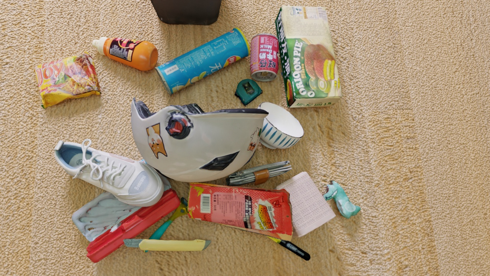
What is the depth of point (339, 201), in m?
0.76
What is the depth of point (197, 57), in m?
0.77
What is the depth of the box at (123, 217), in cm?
70.1
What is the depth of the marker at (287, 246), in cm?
76.0
